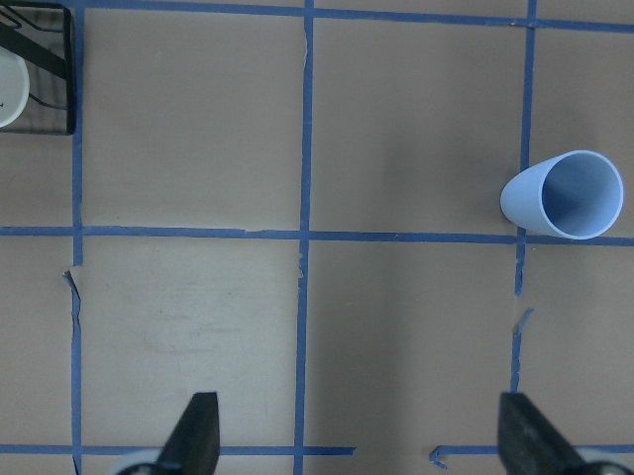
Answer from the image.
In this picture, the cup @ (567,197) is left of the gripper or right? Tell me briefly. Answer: Confirmed: right.
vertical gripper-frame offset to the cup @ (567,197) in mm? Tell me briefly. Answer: 65mm up.
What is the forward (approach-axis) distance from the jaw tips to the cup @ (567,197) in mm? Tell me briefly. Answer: Still 327mm.
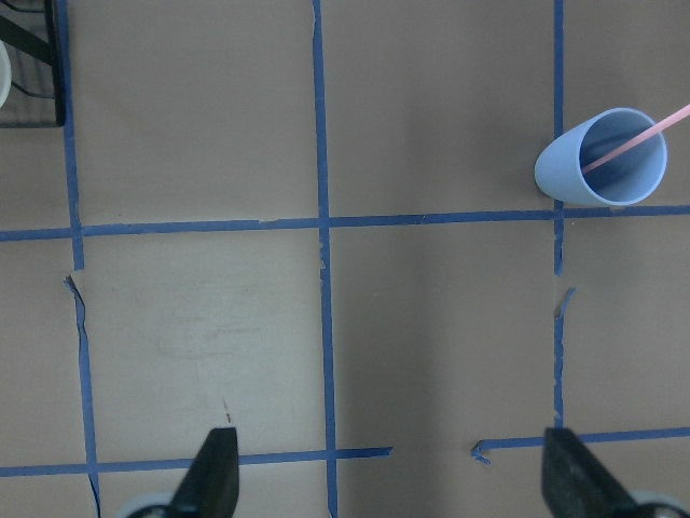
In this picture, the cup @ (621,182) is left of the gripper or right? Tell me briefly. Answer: Confirmed: right.
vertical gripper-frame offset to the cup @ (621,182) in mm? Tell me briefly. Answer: 94mm up.
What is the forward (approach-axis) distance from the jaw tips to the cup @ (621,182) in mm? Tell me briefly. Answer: Still 308mm.
